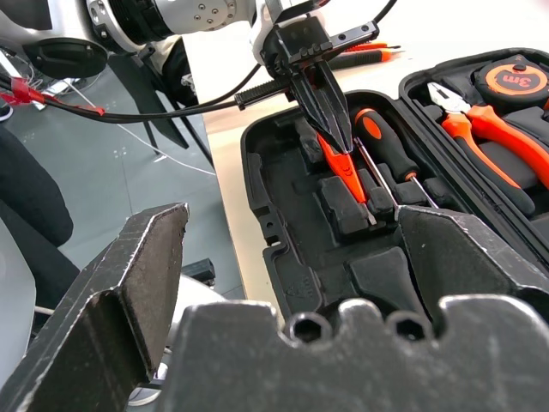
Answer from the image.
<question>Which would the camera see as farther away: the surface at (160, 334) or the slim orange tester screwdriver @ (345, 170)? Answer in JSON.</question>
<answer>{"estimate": "slim orange tester screwdriver @ (345, 170)"}</answer>
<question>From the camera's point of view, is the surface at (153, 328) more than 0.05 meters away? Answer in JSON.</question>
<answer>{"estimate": true}</answer>
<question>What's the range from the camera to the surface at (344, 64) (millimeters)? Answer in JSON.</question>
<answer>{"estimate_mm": 392}</answer>
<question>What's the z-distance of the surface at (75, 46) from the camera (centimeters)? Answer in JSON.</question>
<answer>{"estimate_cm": 28.3}</answer>
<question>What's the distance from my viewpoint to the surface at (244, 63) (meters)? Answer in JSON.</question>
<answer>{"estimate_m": 0.444}</answer>
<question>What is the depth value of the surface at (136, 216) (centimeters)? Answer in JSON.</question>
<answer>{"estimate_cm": 7.9}</answer>
